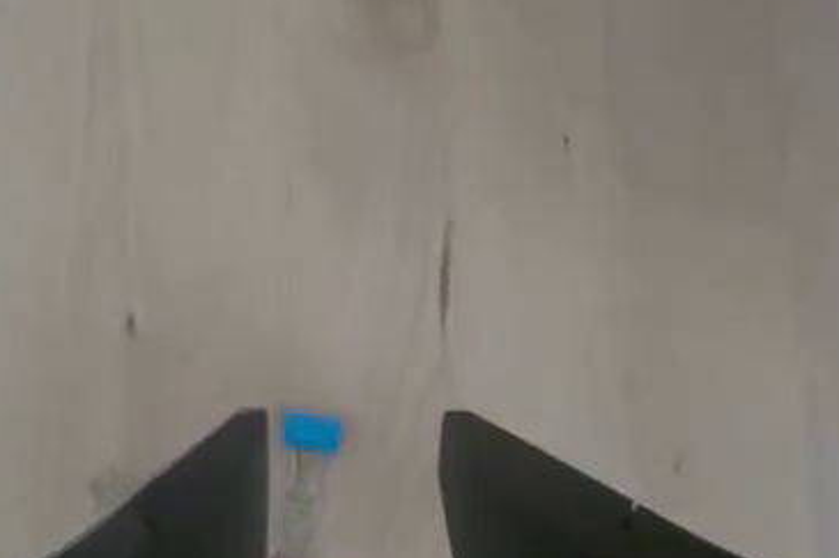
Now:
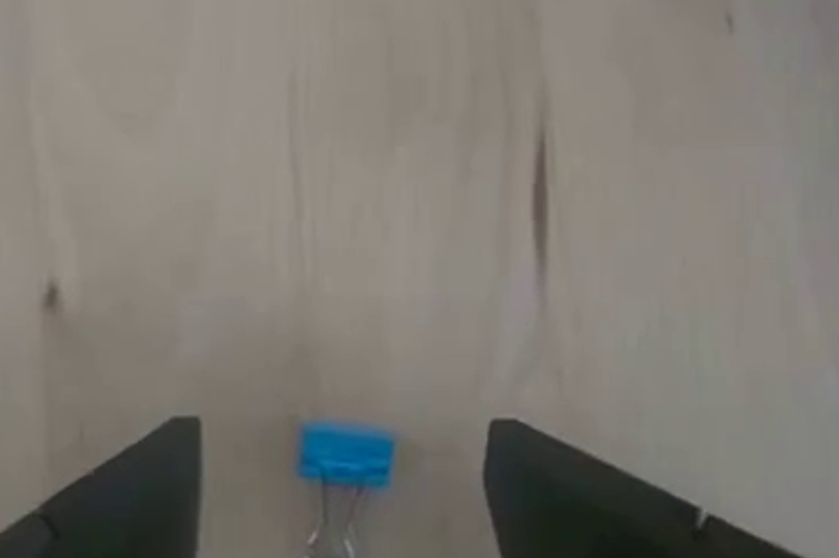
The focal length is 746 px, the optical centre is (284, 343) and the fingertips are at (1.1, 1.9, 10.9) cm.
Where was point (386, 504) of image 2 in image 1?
[337, 464]
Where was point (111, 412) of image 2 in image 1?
[165, 401]
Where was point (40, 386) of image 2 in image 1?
[120, 381]
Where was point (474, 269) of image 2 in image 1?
[399, 315]
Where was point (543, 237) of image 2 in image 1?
[446, 297]
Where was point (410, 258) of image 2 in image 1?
[358, 306]
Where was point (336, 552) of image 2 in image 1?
[305, 494]
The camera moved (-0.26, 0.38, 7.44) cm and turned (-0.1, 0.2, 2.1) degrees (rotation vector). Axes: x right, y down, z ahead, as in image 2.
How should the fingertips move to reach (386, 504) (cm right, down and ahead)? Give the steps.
In image 1: (337, 464)
Lens distortion: small
Without the rotation = (337, 464) rotated by (0.1, -0.2, -2.1) degrees = (339, 461)
Parallax in x = 339 - 386 = -47 px
Pixels from centre = 339 - 284 = 55 px
Depth = (focal length · move right - pixels from centre · move ahead) / parallax = (746 · (-0.26) - 55 · 7.44) / (-47) = (-193.96 - 409.2) / (-47) = -603.16 / (-47) = 12.8 cm
Right of the camera = (x - centre x) · depth / focal length = (386 - 284) · 12.8 / 746 = 1.8 cm
Down from the camera = (y - centre y) · depth / focal length = (504 - 343) · 12.8 / 746 = 2.8 cm
Offset = (right, down, depth) - fingertips = (1.8, 2.8, 12.8) - (1.1, 1.9, 10.9) = (0.7, 0.9, 1.9) cm
Is that point where the fingertips would close? maybe
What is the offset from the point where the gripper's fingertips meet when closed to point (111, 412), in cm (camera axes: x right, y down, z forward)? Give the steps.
In image 1: (165, 401)
Lens distortion: small
Without the rotation = (165, 401) rotated by (0.1, -0.2, -2.1) degrees = (165, 404)
Parallax in x = 165 - 111 = 54 px
Pixels from centre = 165 - 284 = -119 px
Depth = (focal length · move right - pixels from centre · move ahead) / parallax = (746 · (-0.26) - (-119) · 7.44) / 54 = (-193.96 - (-885.36)) / 54 = 691.4 / 54 = 12.8 cm
Right of the camera = (x - centre x) · depth / focal length = (111 - 284) · 12.8 / 746 = -3.0 cm
Down from the camera = (y - centre y) · depth / focal length = (412 - 343) · 12.8 / 746 = 1.2 cm
Offset = (right, down, depth) - fingertips = (-3.0, 1.2, 12.8) - (1.1, 1.9, 10.9) = (-4.1, -0.7, 1.9) cm
Is that point where the fingertips would close? no
